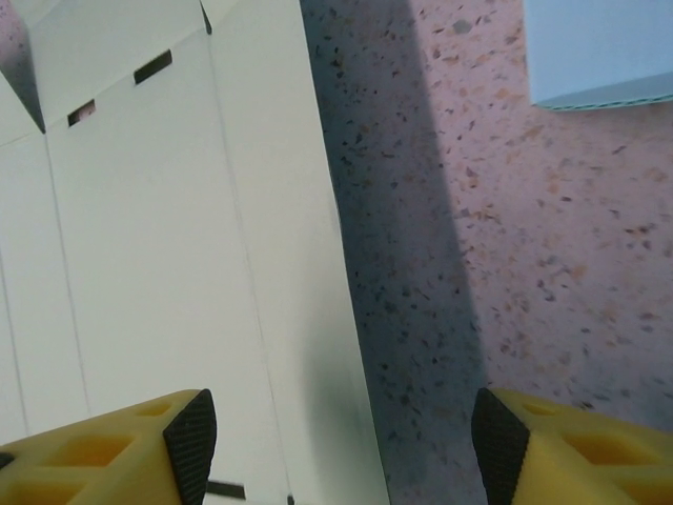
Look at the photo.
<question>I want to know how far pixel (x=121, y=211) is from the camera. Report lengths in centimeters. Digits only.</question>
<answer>16.2</answer>
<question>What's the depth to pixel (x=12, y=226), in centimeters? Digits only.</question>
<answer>18.4</answer>
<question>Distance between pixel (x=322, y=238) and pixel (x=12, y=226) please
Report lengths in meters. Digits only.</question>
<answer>0.158</answer>
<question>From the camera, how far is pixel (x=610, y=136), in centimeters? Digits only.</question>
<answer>10.8</answer>
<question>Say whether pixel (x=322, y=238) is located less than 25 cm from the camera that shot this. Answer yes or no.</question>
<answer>Yes</answer>
